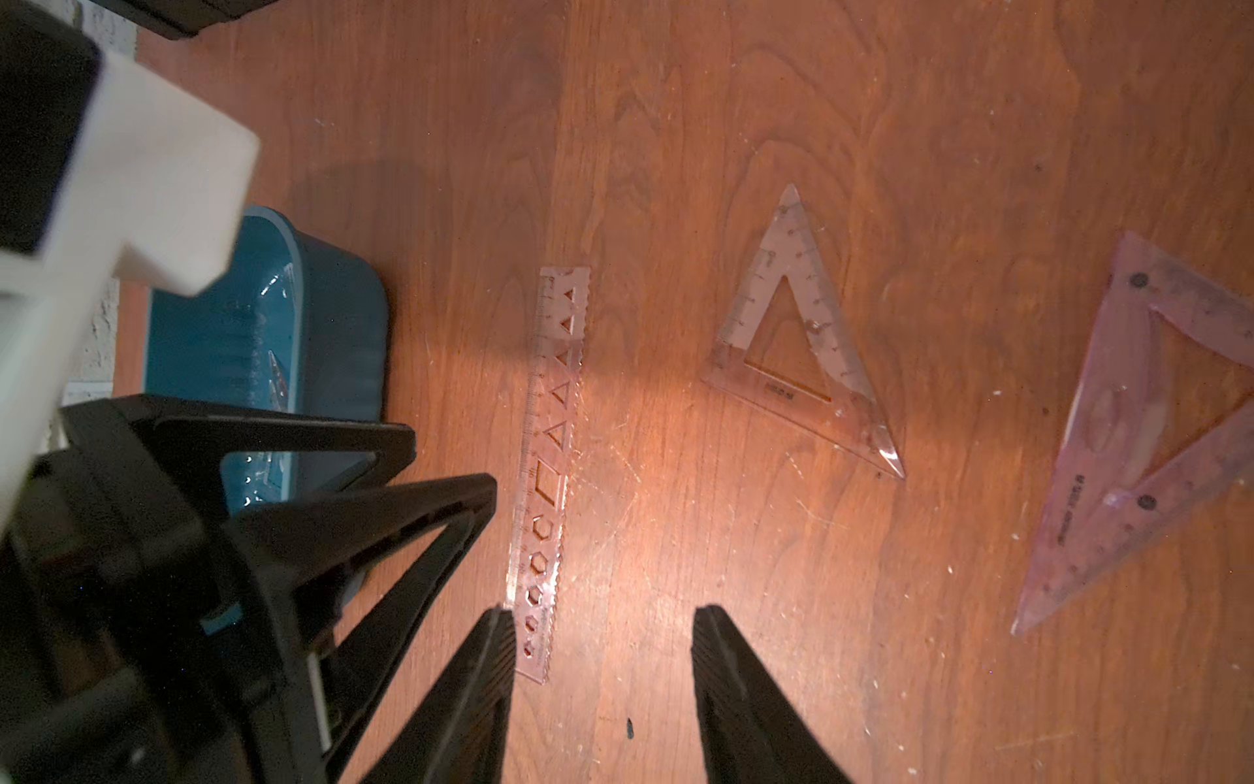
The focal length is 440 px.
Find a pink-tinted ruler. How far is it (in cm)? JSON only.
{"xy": [563, 281], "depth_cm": 23.1}
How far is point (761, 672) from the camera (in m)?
0.074
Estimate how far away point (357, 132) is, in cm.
30.0
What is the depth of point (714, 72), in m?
0.201
